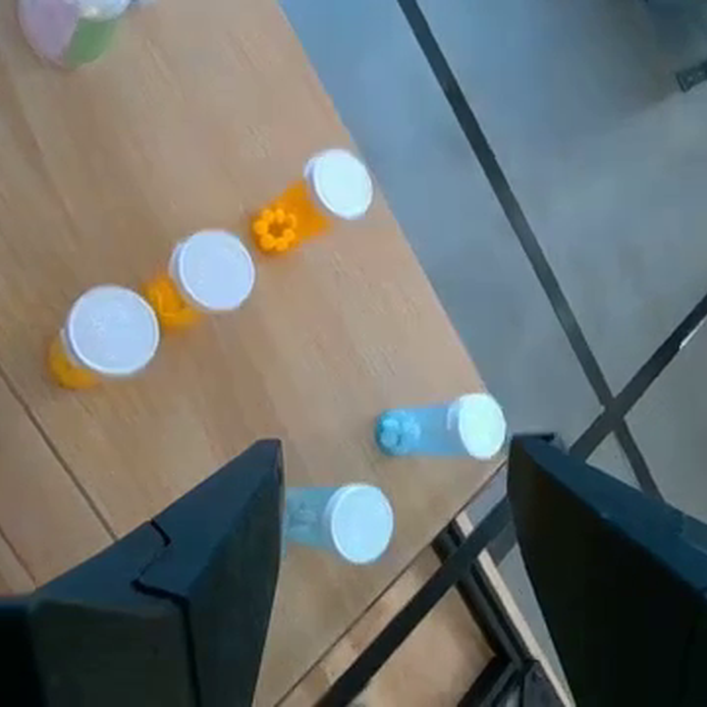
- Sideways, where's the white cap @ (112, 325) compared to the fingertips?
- 79 millimeters to the left to line up with the white cap @ (112, 325).
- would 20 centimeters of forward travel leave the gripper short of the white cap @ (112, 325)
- no
